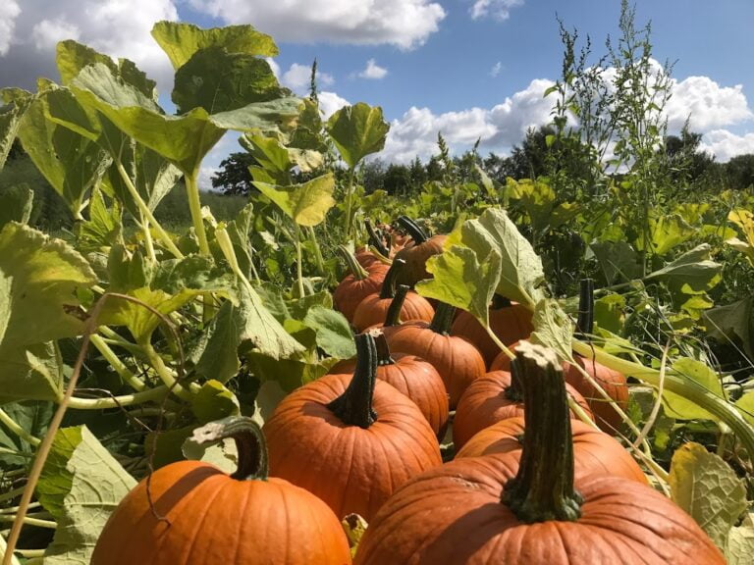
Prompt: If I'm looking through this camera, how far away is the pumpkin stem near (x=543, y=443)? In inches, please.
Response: 32.1 inches

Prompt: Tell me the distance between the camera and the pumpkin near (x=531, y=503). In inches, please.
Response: 32.6 inches

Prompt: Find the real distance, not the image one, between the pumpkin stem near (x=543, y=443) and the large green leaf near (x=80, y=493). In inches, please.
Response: 17.6 inches

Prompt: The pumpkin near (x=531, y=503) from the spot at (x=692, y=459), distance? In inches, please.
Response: 7.5 inches

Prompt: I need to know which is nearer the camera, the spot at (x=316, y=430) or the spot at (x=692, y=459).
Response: the spot at (x=692, y=459)

